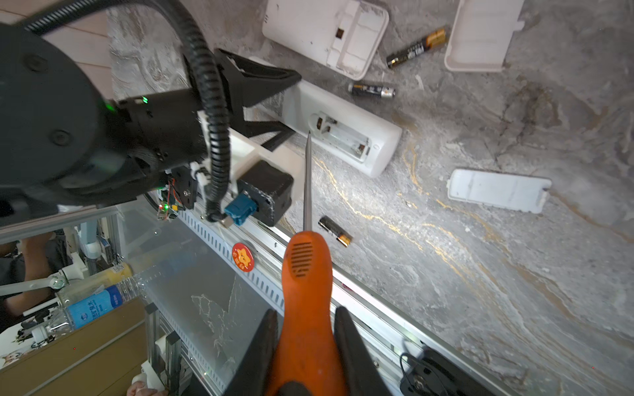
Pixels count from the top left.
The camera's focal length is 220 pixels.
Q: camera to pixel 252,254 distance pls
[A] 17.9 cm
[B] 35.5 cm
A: B
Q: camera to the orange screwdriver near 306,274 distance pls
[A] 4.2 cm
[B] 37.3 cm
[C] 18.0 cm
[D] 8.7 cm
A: D
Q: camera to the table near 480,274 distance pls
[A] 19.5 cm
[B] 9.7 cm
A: A
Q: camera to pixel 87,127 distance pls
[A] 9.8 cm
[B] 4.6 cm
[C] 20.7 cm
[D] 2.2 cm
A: A
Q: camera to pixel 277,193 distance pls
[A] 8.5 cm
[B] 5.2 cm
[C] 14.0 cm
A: C
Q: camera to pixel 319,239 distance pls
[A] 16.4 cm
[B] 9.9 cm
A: B
